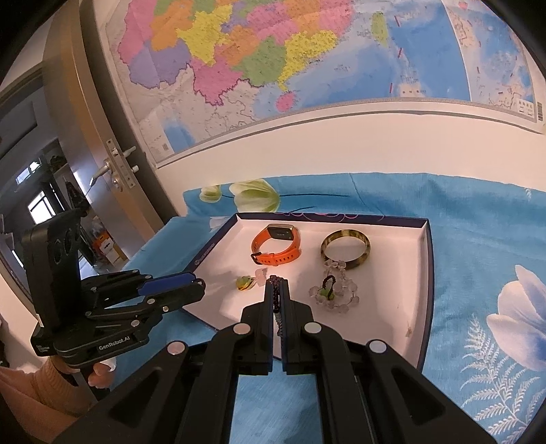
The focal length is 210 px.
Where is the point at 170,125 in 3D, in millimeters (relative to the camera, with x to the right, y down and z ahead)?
(-258, -277, 422)

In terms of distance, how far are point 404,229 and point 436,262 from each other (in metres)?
0.058

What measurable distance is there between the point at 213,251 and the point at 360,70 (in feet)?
1.120

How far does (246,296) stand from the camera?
9.59 inches

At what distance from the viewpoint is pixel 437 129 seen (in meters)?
0.187

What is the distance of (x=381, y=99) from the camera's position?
20.6cm

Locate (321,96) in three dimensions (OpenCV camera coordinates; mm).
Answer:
(68, -198, 245)

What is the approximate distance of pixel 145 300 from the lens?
0.139 meters

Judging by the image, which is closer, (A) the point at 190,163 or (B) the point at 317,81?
(B) the point at 317,81

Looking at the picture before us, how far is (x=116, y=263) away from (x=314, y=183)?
3.049 metres

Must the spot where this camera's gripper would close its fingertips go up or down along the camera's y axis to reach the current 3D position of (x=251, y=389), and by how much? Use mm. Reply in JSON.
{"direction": "down", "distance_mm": 103}

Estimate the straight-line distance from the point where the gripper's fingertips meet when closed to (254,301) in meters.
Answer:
0.115

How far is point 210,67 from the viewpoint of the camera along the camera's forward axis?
0.274 m

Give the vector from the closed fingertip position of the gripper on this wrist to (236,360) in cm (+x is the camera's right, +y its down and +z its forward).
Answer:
(-1.4, 0.8, -6.4)

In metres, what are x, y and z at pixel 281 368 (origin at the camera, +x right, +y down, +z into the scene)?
(0.007, 0.120, 0.163)

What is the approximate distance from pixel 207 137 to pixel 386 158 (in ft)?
1.158

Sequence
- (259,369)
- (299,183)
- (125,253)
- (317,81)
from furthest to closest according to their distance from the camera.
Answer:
(125,253) > (299,183) > (317,81) > (259,369)

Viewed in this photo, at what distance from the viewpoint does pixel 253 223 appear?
347mm

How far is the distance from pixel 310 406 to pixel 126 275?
0.216m

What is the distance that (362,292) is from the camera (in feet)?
0.636

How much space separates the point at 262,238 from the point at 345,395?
0.268 m

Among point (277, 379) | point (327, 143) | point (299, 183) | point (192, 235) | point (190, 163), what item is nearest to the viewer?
point (277, 379)

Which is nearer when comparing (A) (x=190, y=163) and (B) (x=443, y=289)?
(B) (x=443, y=289)

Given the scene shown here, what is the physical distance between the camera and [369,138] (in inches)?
10.00

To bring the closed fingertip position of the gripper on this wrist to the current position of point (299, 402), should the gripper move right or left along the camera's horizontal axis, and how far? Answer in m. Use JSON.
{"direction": "right", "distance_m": 0.020}

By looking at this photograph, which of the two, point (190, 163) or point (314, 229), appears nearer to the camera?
point (314, 229)

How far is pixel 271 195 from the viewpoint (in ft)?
1.286
